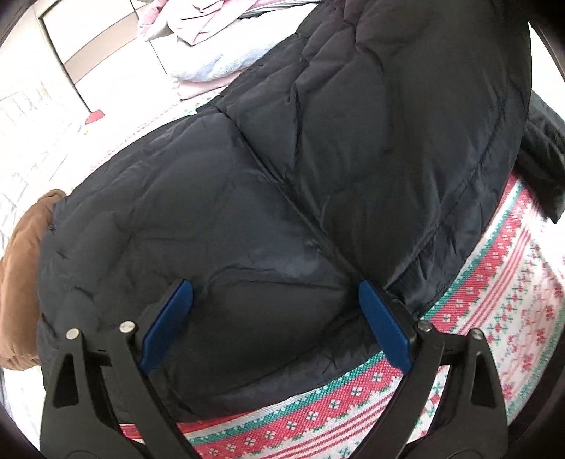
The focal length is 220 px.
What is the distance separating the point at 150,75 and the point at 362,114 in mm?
2257

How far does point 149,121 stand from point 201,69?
19.8 centimetres

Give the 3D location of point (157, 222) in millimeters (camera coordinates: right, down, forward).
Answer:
(-83, -2, 138)

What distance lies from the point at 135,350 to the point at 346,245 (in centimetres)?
11.2

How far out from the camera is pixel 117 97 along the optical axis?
1.407m

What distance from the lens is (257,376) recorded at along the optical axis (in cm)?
9.0

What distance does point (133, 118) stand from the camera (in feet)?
1.741

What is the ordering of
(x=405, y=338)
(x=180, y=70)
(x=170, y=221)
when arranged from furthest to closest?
(x=180, y=70)
(x=170, y=221)
(x=405, y=338)

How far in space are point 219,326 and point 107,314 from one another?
84mm

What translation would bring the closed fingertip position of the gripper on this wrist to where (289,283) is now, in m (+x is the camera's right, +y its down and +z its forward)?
(0.008, -0.005, -0.019)

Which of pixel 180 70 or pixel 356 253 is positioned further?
pixel 180 70

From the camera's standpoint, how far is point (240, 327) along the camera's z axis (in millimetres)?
102

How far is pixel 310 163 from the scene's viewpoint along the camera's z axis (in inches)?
5.28

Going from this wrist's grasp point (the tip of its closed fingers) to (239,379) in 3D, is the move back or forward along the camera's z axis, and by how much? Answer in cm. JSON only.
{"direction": "back", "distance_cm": 4.1}

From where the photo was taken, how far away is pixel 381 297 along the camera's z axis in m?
0.086

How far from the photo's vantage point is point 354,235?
11.4 cm

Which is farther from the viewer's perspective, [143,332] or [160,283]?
[160,283]

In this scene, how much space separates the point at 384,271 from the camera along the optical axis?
0.331 feet

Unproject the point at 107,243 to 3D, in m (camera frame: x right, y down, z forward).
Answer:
(-0.129, 0.013, 0.130)

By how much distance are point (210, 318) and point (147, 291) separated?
0.156 feet

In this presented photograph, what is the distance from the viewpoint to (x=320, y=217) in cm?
12.8

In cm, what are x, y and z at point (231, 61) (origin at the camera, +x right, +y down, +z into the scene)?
(-9.9, -36.8, 37.8)

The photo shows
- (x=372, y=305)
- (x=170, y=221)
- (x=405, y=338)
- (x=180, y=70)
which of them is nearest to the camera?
(x=405, y=338)

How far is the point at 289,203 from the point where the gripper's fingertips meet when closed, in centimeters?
5.0

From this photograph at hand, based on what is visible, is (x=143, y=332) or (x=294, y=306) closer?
(x=143, y=332)

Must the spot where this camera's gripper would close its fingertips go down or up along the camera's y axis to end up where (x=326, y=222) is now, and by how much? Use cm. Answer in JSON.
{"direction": "up", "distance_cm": 3.7}

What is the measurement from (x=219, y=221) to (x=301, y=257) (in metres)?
0.055
